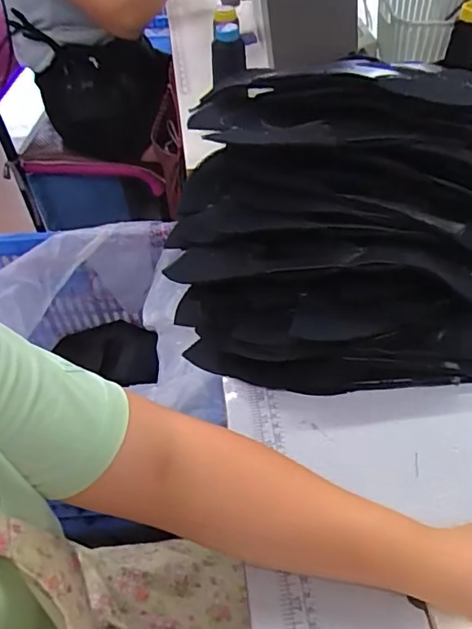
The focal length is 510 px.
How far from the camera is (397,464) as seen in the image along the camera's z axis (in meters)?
0.431

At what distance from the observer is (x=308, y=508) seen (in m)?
0.355

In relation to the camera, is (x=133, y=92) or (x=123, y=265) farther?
(x=133, y=92)

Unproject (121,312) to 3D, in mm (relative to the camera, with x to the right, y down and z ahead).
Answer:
(-222, -4, 994)

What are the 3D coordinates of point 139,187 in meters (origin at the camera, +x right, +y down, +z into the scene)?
(-0.224, -0.295, 1.206)

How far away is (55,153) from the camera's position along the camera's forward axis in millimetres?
1196

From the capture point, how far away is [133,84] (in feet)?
3.441

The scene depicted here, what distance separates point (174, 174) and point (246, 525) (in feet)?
2.069

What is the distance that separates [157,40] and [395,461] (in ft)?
4.822

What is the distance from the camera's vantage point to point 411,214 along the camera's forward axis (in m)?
0.446

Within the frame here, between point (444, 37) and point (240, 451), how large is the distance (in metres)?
0.717

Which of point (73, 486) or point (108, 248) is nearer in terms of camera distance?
point (73, 486)

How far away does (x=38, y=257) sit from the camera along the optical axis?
85.2 cm

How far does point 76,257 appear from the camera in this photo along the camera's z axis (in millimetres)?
852

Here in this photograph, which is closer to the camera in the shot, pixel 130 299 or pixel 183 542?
pixel 183 542

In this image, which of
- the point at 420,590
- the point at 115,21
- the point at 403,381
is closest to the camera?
the point at 420,590

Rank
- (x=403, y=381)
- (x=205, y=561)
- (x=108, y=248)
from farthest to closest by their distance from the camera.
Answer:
(x=108, y=248) > (x=205, y=561) > (x=403, y=381)

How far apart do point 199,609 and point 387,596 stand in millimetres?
264

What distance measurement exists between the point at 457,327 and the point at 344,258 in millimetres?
132

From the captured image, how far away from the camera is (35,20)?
97.5 centimetres

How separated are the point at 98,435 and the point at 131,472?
0.159ft

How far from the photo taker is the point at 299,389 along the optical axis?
483 millimetres

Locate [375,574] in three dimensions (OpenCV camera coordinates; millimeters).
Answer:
(94, 176, 339)
